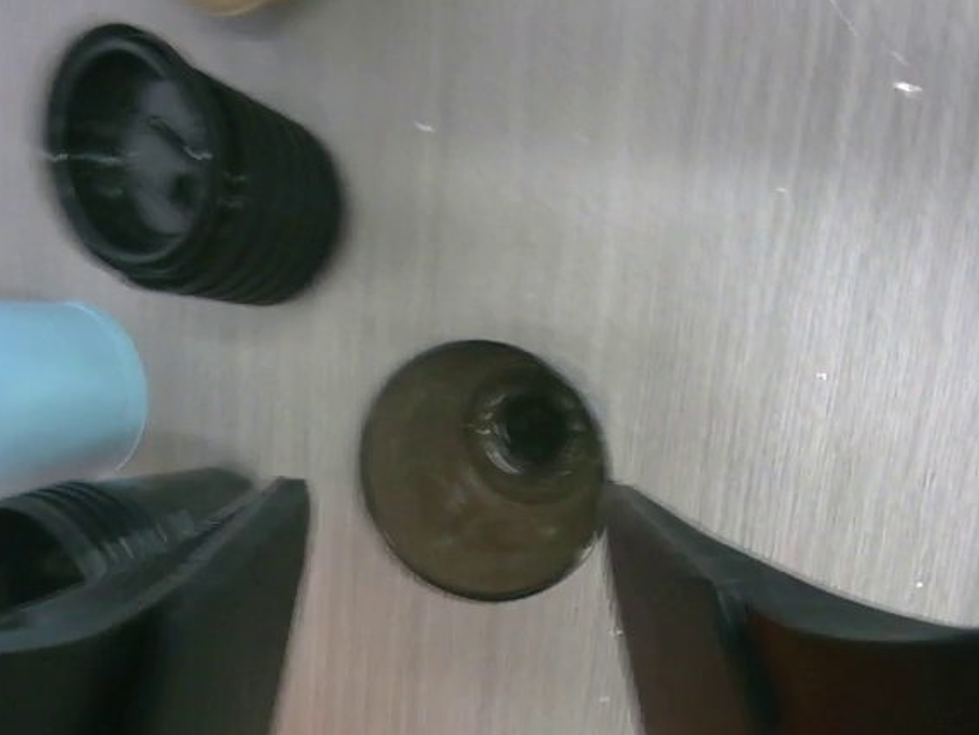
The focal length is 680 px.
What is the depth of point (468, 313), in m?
0.315
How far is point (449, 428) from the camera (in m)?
0.290
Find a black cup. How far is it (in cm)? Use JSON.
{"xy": [206, 196], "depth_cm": 24.2}
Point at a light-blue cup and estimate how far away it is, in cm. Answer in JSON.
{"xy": [31, 385], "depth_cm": 31.6}
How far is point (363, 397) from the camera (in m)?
0.337
